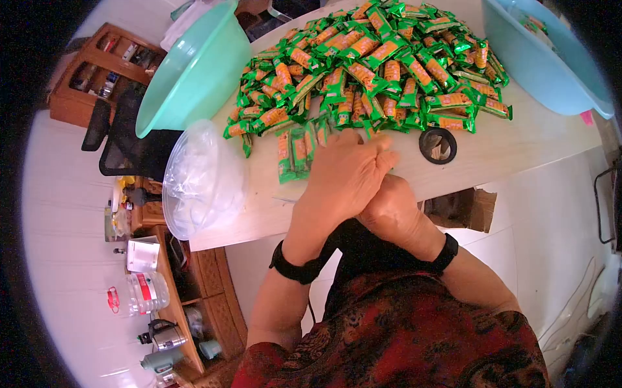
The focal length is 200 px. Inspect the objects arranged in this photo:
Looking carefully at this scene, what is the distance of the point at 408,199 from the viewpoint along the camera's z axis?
234 mm

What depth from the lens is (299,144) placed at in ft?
1.056

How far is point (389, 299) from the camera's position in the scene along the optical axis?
0.276 meters

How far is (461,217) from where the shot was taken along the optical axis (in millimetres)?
561

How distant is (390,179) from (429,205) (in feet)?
1.981

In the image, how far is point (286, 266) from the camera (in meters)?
0.212

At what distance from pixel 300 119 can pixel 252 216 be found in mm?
202

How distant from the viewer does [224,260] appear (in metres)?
1.290

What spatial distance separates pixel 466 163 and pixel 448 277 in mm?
170

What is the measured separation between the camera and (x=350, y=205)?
0.191 meters

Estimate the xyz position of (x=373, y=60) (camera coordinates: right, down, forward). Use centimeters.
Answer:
(8.4, -19.4, 22.8)

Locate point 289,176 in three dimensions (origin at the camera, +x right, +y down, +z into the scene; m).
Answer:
(-0.033, -0.028, 0.307)

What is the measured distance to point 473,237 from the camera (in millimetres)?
644

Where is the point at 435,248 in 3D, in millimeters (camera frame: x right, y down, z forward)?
(164, 71, 218)

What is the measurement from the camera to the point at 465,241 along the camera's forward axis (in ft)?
2.178
